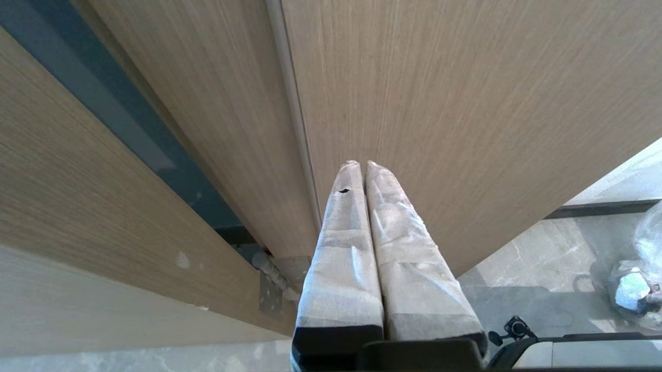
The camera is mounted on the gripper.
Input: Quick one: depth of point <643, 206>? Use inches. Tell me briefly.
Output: Measured from the camera, point <643, 206> is 29.7 in away.
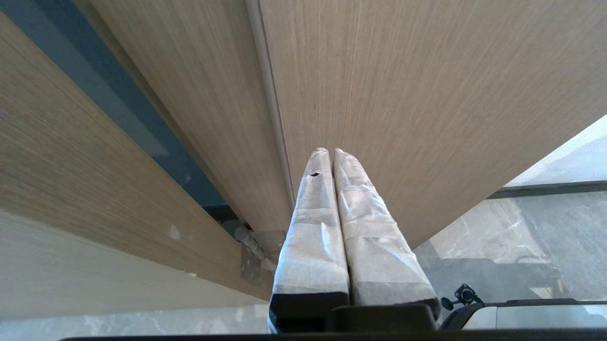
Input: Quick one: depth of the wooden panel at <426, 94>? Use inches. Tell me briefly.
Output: Measured from the camera, the wooden panel at <426, 94> is 5.8 in away.
